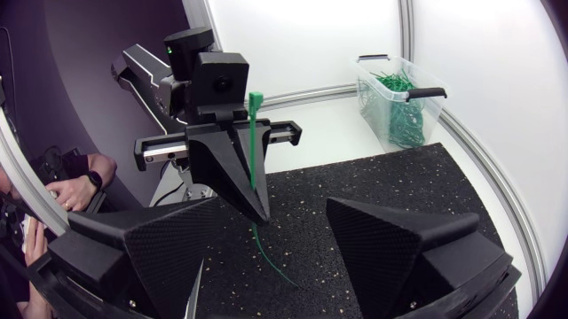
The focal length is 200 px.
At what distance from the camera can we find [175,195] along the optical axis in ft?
1.620

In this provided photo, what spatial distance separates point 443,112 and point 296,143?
22.59 inches

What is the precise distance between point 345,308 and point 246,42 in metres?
0.770

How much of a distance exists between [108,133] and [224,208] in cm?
126.7

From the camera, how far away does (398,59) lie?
51.3 cm

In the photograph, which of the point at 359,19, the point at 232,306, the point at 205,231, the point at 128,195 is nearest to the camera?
the point at 205,231

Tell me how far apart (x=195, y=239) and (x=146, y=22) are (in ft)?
7.309

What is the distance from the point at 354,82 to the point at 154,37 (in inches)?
77.34

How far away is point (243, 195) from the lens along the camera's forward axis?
0.414ft

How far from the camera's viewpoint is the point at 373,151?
1.526ft

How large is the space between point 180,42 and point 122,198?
1.575m

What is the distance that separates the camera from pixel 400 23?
53.9cm

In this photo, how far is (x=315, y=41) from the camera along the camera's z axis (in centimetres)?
62.8

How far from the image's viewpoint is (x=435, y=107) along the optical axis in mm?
353

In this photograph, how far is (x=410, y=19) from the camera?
19.60 inches

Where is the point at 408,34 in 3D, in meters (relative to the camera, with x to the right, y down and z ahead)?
(0.494, -0.430, 0.538)

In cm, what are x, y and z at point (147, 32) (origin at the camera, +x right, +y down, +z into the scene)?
(-125.4, -115.1, 143.5)

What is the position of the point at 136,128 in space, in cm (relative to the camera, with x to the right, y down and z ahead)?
(-113.1, -17.4, 135.0)

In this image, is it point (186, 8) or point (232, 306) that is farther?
point (186, 8)

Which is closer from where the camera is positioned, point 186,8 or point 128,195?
point 186,8

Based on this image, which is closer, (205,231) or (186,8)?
(205,231)

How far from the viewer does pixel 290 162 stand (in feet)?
1.645

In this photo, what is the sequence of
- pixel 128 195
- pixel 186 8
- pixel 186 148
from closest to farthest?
pixel 186 148 → pixel 186 8 → pixel 128 195
